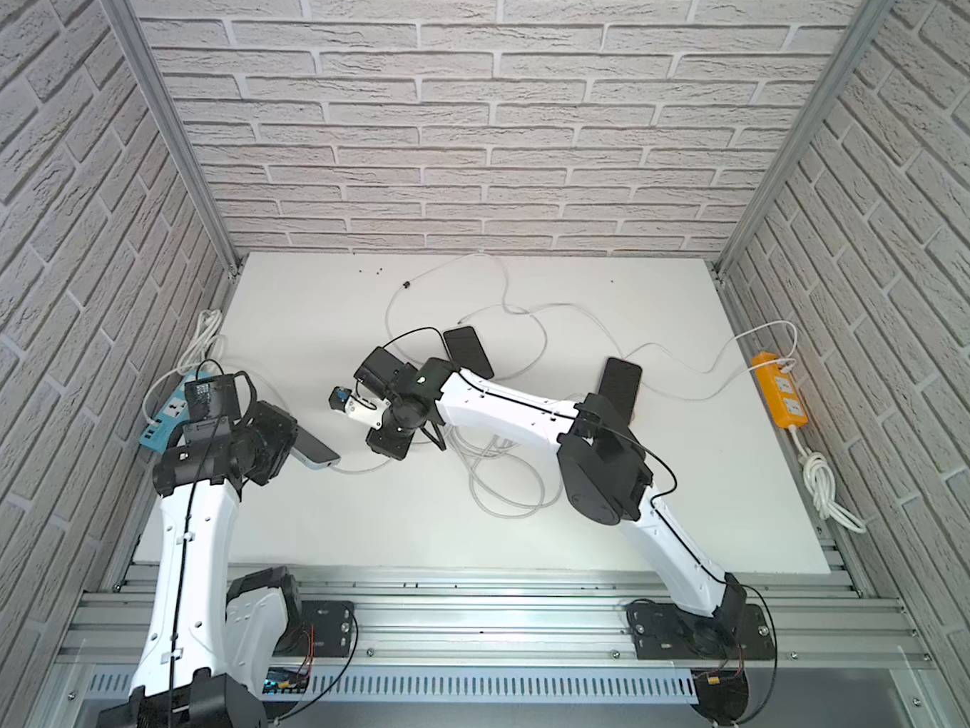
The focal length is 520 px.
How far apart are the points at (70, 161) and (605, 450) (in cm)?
82.5
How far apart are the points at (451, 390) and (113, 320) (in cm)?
57.8
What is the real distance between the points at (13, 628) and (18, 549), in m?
0.098
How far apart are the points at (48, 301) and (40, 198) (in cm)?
13.5
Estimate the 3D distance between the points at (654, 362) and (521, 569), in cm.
49.5
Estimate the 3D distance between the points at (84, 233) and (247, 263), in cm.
48.1
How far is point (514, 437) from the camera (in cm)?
61.2
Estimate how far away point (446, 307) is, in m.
1.155
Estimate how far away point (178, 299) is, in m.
1.034
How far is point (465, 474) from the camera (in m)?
0.902
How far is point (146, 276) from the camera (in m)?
0.927
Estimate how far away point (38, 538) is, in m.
0.688
